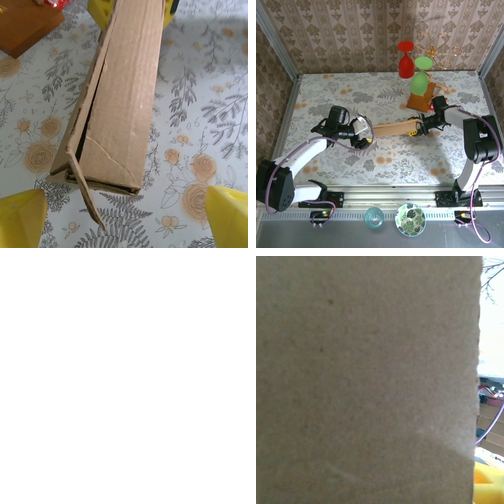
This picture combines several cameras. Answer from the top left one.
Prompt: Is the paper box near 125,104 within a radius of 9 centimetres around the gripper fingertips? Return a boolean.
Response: True

